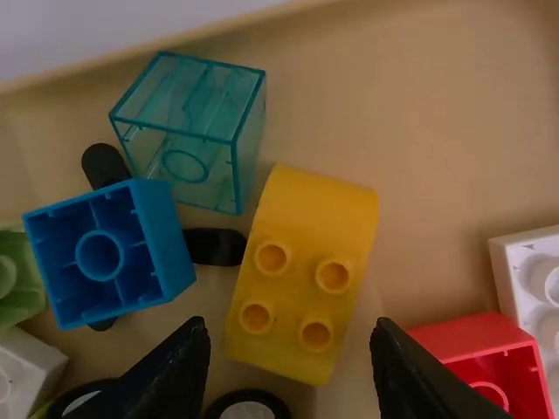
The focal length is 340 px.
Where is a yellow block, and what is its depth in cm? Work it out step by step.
Pixel: (293, 289)
Edges: (274, 373), (329, 177)
Size in pixels = √((329 - 274)² + (373 - 177)²) = 204 px
Actual size ≈ 5.7 cm
Distance from the camera = focal length · actual size / size in pixels = 340 · 5.7 / 204 = 9.5 cm
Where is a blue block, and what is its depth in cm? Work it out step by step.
Pixel: (117, 253)
Edges: (92, 192), (129, 312)
Size in pixels = √((129 - 92)² + (312 - 192)²) = 126 px
Actual size ≈ 3.2 cm
Distance from the camera = focal length · actual size / size in pixels = 340 · 3.2 / 126 = 8.6 cm
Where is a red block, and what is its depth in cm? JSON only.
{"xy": [476, 350], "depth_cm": 8.9}
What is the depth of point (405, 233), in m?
0.106
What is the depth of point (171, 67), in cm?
9.8
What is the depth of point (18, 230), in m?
0.109
